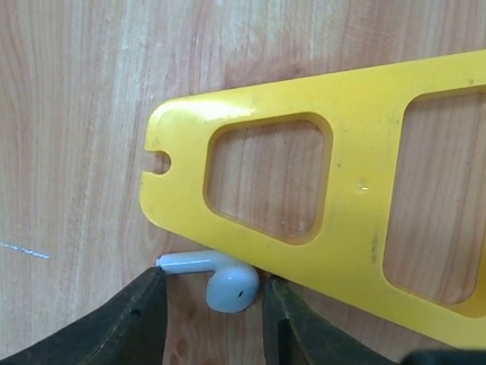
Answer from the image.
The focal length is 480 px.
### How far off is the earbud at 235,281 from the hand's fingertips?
0.008 meters.

